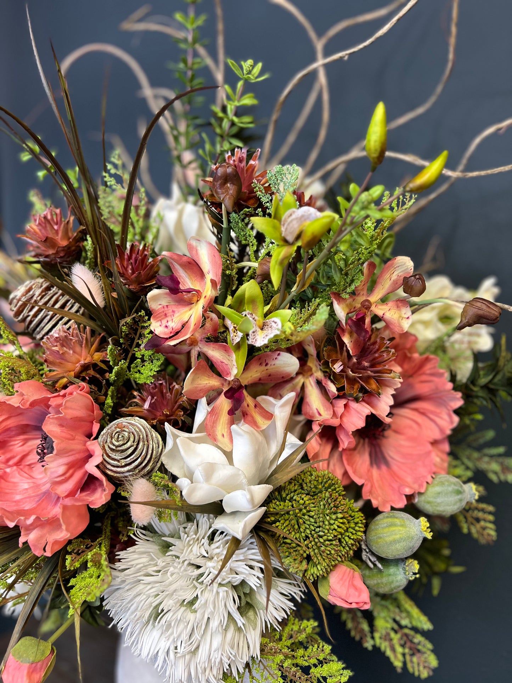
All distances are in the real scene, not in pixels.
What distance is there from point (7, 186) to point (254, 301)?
1.49 meters

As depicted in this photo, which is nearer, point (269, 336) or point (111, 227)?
point (269, 336)

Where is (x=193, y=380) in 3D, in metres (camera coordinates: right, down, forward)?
(-0.06, 0.04, 0.41)

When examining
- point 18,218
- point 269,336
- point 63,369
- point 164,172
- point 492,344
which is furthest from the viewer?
point 18,218

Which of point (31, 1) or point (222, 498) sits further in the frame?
point (31, 1)

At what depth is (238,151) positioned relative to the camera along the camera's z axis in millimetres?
433

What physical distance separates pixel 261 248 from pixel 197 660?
0.42m

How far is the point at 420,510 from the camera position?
0.54 meters

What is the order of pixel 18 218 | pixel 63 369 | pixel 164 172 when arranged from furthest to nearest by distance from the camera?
pixel 18 218 > pixel 164 172 > pixel 63 369

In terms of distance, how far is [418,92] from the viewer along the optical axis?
85 cm

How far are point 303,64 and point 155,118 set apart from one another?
2.31ft

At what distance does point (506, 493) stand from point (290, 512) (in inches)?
19.7

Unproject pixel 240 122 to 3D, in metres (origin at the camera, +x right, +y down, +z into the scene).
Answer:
(-0.02, -0.26, 0.53)

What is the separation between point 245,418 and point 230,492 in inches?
2.7

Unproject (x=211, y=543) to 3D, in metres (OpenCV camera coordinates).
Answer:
(-0.04, 0.20, 0.44)

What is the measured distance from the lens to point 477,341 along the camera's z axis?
0.67 m

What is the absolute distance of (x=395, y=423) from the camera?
1.76 ft

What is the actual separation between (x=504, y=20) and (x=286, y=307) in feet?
2.41

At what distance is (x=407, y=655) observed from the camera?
0.53 metres

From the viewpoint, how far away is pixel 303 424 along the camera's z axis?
501 mm

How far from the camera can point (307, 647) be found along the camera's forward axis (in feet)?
1.62

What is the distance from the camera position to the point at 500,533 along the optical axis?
0.73 m

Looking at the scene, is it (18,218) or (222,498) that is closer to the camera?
(222,498)
